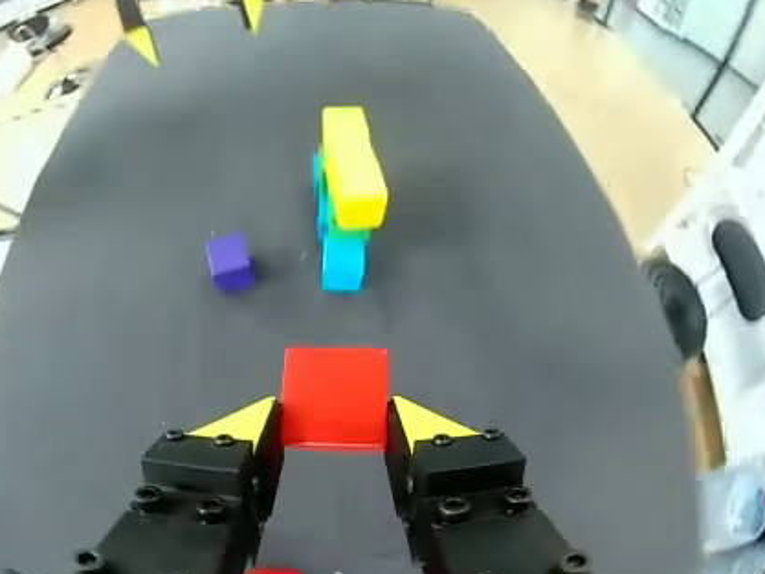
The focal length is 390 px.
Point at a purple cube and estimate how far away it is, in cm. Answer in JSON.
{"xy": [232, 270], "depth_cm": 27.1}
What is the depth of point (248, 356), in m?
0.268
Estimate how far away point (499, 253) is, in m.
0.329
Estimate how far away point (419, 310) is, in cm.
29.6
